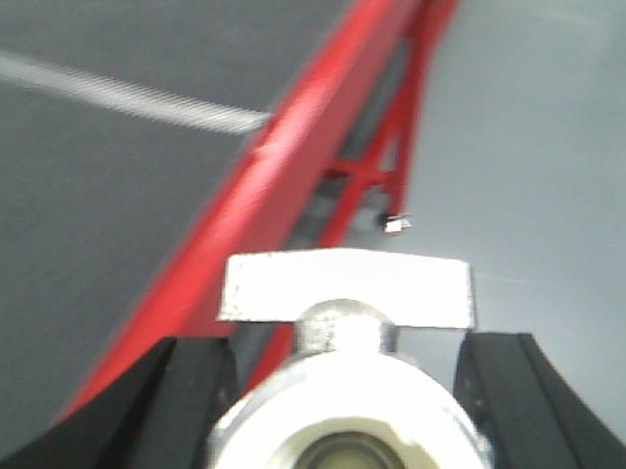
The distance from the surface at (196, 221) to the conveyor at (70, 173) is 125 mm.
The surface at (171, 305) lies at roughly 433 mm from the camera.
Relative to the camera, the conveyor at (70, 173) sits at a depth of 528 mm.
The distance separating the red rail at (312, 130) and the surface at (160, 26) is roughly 243 mm.
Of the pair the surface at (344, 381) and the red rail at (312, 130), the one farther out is the red rail at (312, 130).
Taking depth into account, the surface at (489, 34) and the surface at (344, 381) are 2750 mm apart.
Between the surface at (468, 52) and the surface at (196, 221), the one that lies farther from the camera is the surface at (468, 52).
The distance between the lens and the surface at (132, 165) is 533 mm.
